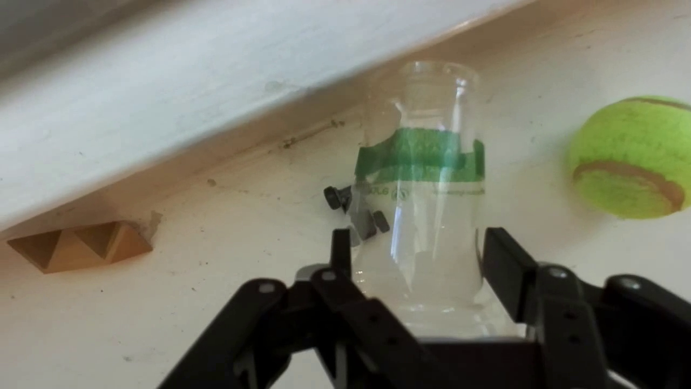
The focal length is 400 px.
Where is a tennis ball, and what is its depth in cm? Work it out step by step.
Location: (631, 159)
Edges: (628, 98), (628, 218)
Size in the image = 218 − 98 = 120 px
Physical size ≈ 5.9 cm
Depth = focal length × physical size / size in the image = 400 × 5.9 / 120 = 19.7 cm
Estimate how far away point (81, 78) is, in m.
0.152
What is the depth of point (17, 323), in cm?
23.9
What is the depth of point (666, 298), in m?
0.108
